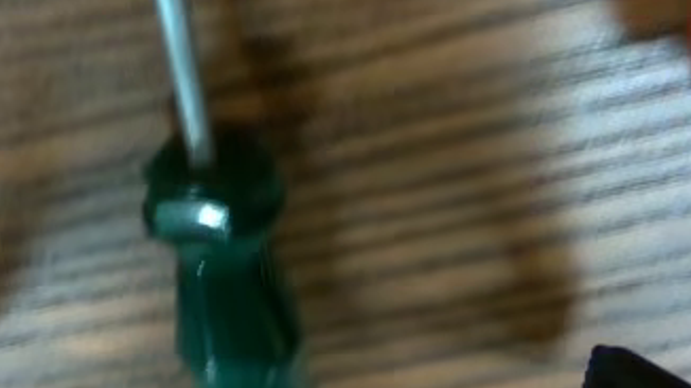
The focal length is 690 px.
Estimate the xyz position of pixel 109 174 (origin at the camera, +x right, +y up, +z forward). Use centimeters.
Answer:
(-2.9, 0.2, 8.1)

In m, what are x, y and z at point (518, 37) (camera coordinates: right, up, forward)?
(0.019, 0.017, 0.077)

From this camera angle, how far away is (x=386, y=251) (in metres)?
0.09

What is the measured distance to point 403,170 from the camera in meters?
0.09

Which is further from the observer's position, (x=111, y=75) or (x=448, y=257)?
(x=448, y=257)

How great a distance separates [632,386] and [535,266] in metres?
0.02

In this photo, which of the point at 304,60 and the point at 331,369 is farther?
the point at 331,369

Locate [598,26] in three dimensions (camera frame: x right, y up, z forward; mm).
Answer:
(27, 18, 77)

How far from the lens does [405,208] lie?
0.09 metres

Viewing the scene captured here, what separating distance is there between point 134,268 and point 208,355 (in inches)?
0.68

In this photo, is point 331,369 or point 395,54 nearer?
point 395,54

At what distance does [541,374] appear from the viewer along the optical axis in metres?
0.11

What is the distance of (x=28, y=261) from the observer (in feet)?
0.29

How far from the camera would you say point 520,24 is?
0.249 feet

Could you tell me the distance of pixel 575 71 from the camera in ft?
0.26

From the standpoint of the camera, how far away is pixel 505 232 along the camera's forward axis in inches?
3.68

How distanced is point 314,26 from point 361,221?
0.090 feet

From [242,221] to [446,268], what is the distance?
3.5 cm

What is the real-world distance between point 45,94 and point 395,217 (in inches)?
1.78

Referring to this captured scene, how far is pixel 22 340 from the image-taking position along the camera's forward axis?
0.10 meters

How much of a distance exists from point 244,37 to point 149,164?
20mm
